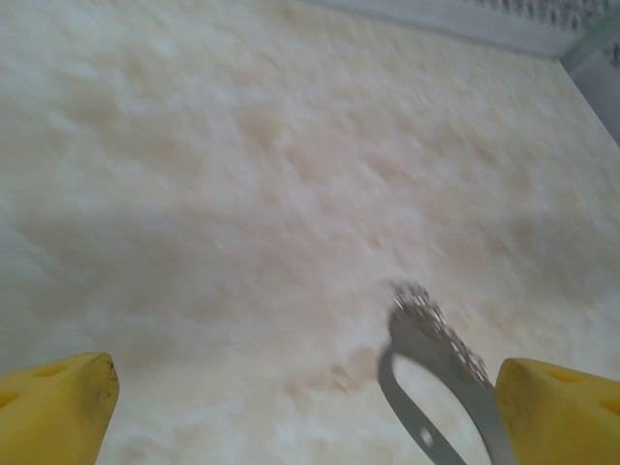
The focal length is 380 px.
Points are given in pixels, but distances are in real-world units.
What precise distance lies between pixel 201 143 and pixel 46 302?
0.160 metres

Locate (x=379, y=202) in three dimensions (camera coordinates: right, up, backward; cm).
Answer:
(7.0, 3.0, -35.3)

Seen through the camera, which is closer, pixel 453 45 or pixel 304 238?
pixel 304 238

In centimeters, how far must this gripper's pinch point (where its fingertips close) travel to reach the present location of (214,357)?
16.0

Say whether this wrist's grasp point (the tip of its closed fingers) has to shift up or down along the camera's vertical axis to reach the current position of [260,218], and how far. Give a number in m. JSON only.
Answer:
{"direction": "up", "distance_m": 0.048}

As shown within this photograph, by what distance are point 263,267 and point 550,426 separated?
0.219 metres

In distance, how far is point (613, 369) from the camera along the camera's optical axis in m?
0.366

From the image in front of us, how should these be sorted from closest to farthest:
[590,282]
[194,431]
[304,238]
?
[194,431], [304,238], [590,282]

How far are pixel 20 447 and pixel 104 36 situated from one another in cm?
35.4

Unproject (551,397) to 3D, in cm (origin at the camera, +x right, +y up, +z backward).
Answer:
(5.0, -3.2, -7.5)

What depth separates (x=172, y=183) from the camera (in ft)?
0.930

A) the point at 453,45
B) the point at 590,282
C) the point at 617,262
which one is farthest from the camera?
the point at 453,45

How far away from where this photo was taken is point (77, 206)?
249 millimetres

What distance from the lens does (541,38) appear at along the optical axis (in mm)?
667

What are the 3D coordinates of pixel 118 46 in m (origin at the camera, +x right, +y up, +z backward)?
(-0.159, 0.163, -0.325)

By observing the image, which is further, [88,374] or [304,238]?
[304,238]

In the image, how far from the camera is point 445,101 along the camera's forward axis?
47.8 centimetres

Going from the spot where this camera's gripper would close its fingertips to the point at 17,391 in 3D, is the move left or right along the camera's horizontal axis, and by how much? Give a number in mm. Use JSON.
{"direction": "left", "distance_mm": 56}

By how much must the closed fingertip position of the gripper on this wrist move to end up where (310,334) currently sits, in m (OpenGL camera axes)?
(0.004, -0.035, -0.175)

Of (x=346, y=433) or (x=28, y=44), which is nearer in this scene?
(x=346, y=433)

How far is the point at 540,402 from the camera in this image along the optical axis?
79mm

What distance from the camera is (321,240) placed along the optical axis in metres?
0.309

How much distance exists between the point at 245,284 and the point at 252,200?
0.234 ft

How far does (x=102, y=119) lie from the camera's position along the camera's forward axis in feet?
0.940

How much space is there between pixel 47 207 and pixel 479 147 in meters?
0.443

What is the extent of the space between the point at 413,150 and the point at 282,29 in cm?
19.8

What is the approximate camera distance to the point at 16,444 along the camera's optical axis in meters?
0.065
